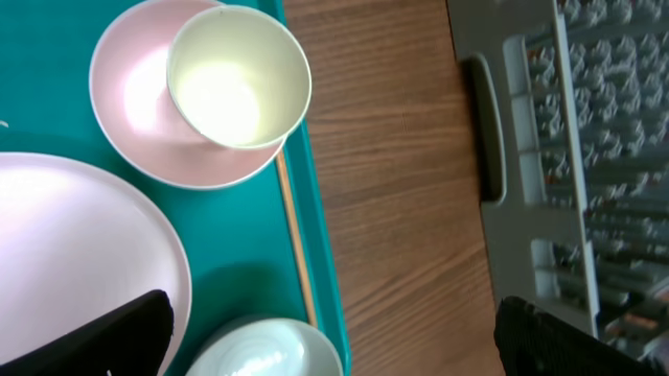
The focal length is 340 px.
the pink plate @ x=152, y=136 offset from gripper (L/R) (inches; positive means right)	-5
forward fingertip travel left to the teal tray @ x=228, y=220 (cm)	16
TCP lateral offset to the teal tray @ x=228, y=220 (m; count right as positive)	-0.08
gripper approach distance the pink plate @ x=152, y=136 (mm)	151
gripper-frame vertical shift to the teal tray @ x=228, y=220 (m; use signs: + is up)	-0.07
